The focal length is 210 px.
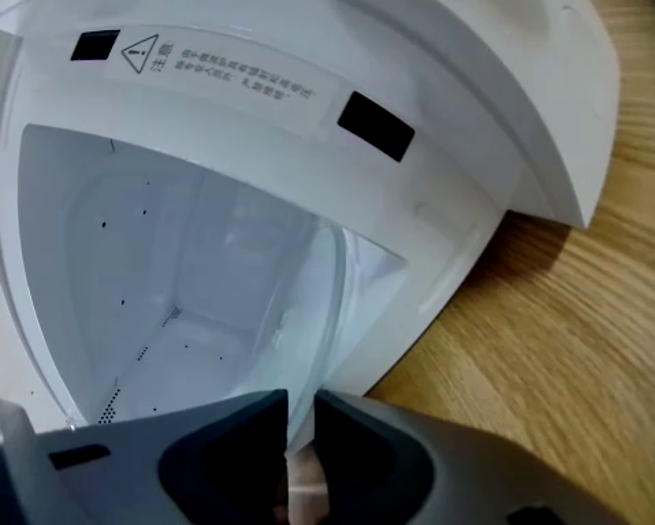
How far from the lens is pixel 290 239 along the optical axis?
316 mm

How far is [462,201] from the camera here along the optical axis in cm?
6.9

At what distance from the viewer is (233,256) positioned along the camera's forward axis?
0.31 metres

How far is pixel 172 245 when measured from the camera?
0.833ft

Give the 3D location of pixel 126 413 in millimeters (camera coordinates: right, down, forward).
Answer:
(-223, 164, 128)

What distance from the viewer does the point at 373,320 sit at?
0.09 meters

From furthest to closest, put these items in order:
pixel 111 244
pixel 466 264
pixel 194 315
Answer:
pixel 194 315 → pixel 111 244 → pixel 466 264

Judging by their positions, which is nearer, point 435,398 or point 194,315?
point 435,398

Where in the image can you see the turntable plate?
[320,315]

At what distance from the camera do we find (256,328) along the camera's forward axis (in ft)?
1.18

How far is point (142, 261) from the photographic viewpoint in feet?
0.65

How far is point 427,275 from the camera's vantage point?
78mm

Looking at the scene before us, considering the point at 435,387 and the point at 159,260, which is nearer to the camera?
the point at 435,387

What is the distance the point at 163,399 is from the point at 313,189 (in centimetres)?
30.5

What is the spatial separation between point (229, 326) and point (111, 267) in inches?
9.26

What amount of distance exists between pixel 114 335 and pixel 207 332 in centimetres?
16.9

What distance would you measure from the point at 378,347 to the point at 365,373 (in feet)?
0.07

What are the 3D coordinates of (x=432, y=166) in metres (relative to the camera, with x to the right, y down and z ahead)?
(0.034, -0.032, 0.063)
